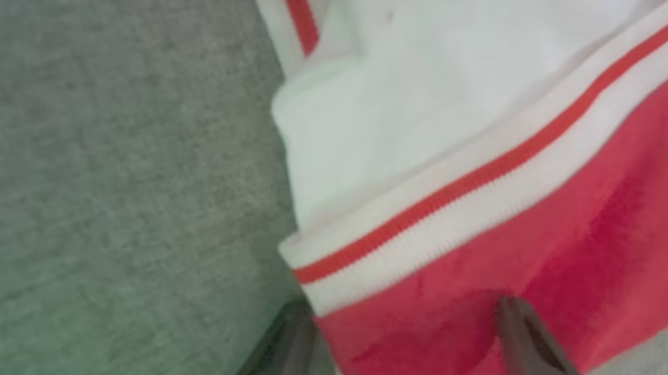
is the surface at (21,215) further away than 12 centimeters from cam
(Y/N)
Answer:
N
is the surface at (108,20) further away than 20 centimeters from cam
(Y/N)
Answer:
N
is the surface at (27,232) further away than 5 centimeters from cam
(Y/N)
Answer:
Y
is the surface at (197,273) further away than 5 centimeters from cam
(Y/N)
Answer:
Y
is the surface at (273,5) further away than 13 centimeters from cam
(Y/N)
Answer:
N
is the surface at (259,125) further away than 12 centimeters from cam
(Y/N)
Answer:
N
